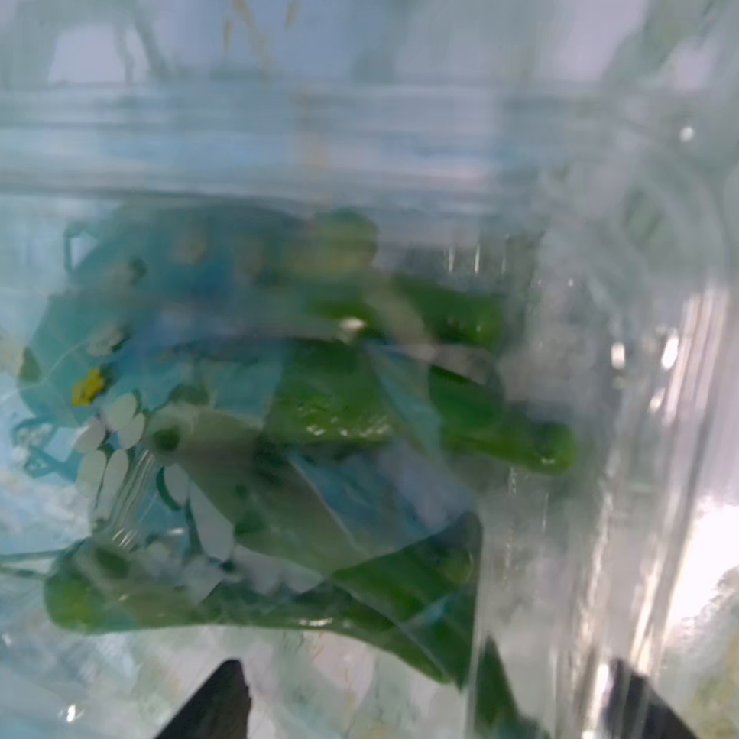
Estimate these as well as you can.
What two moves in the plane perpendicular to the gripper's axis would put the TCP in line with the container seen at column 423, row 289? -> Right: 0.3 cm, up: 5.8 cm.
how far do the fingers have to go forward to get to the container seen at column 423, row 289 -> Approximately 4.7 cm.
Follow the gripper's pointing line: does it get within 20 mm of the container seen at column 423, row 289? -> No.
